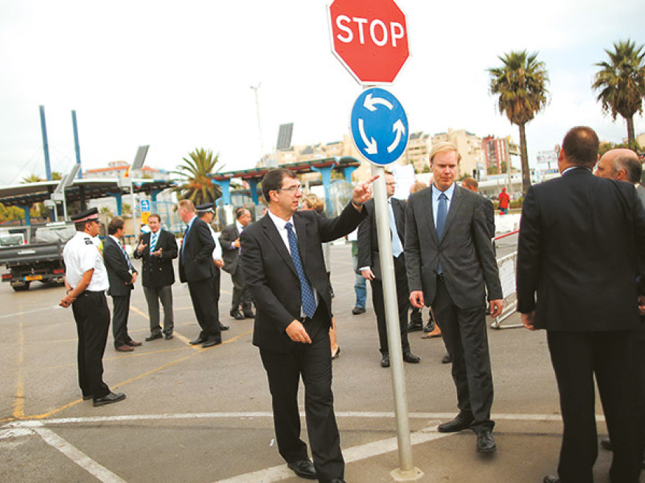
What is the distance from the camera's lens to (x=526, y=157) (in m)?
35.7

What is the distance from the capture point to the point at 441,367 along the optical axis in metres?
5.83

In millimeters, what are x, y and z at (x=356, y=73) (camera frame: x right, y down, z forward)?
(208, -1011, 3279)

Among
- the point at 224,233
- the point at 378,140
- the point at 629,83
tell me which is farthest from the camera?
the point at 629,83

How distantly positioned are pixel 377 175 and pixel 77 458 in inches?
131

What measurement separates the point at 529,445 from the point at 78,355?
468 cm

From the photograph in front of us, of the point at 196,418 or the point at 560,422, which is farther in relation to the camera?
the point at 196,418

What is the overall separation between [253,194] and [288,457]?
52457 millimetres

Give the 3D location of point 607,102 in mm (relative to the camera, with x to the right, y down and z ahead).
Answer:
(18266, -8906, 33646)

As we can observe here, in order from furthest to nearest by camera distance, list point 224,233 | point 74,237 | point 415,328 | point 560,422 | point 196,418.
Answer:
point 224,233 > point 415,328 > point 74,237 > point 196,418 > point 560,422

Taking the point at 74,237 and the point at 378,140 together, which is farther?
the point at 74,237

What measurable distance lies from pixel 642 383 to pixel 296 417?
2237 mm

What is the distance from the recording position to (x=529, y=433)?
3.86 m

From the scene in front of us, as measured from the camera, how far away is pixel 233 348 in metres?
7.89

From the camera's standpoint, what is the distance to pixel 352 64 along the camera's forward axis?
3263 millimetres

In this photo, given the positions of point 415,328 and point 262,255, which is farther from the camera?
point 415,328

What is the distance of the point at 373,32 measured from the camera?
11.0ft

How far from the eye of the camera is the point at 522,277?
117 inches

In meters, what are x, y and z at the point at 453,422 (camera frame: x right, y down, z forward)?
(1.00, 1.38, 4.07)

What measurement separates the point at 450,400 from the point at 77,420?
3.60 metres

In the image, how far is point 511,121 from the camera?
3534 cm

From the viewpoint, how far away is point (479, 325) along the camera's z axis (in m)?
3.91

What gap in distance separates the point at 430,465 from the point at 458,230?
1.67 metres
